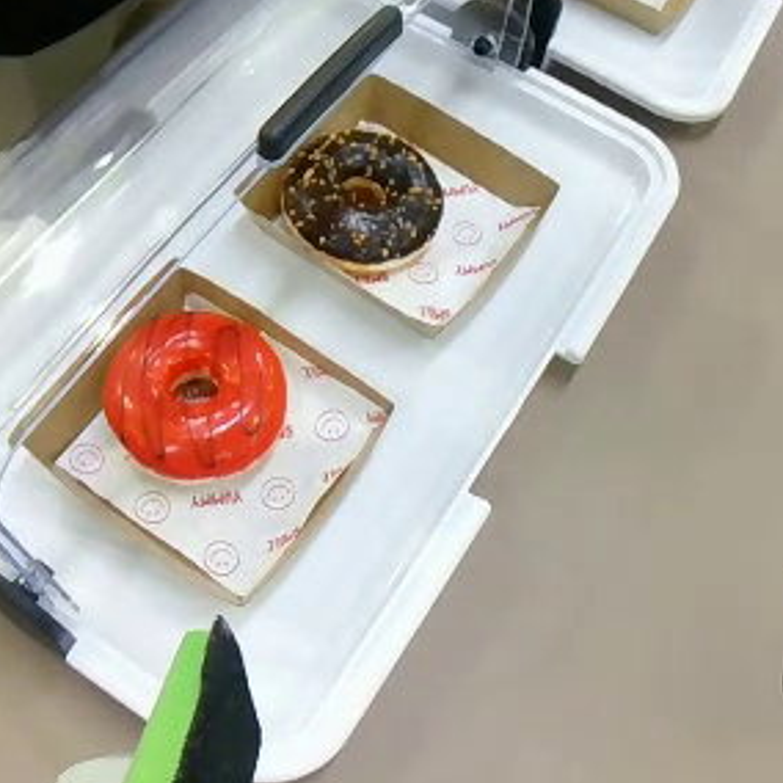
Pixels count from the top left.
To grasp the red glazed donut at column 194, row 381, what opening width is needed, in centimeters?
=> About 9.1 cm.
